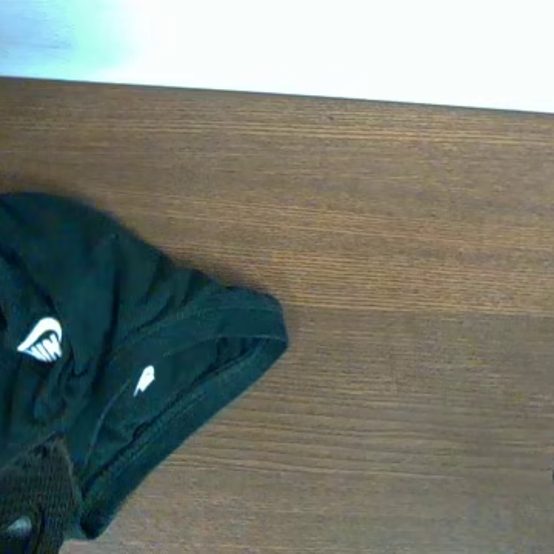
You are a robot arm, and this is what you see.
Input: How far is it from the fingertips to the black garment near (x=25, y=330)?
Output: roughly 9.9 in
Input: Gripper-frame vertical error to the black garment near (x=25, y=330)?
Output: down by 3.2 in
